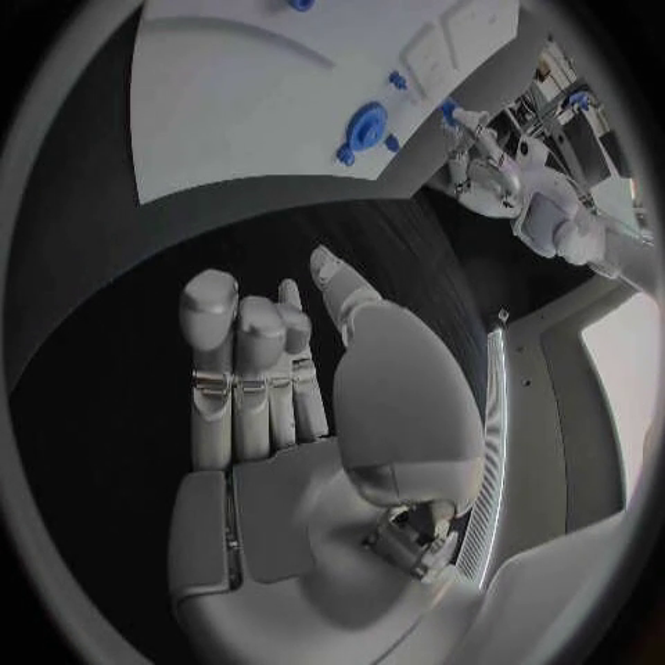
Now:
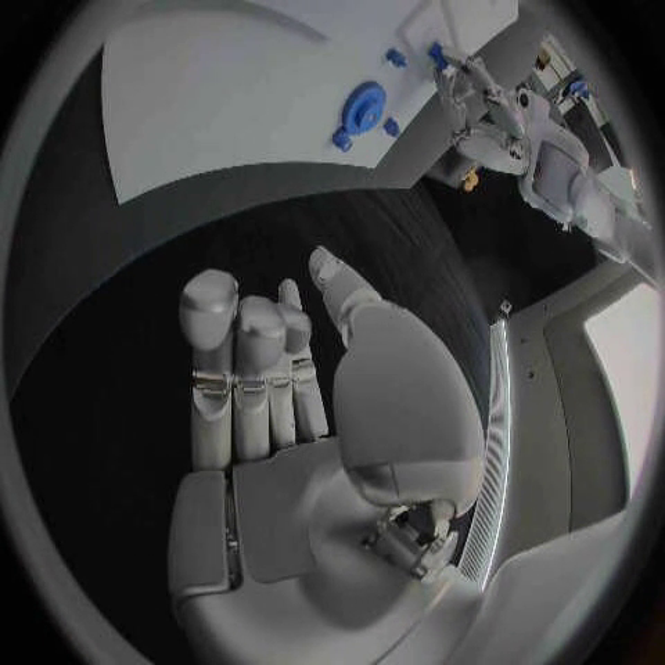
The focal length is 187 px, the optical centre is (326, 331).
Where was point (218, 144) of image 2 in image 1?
[235, 157]
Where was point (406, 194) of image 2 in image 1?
[406, 203]
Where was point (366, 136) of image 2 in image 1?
[368, 152]
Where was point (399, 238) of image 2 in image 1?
[398, 246]
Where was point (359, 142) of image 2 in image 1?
[362, 157]
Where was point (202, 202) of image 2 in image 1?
[217, 208]
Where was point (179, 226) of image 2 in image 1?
[194, 228]
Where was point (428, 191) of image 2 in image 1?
[427, 200]
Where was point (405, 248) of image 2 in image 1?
[404, 256]
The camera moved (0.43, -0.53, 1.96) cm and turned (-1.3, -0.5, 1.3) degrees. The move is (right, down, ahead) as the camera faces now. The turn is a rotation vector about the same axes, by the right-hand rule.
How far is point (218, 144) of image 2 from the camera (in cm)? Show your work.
Same point in image 1: (235, 157)
Lens distortion: too large to triangulate
Estimated depth ≈ 11.0 cm
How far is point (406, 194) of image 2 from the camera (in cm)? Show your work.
Same point in image 1: (406, 203)
Lens distortion: too large to triangulate
Estimated depth ≈ 156.9 cm
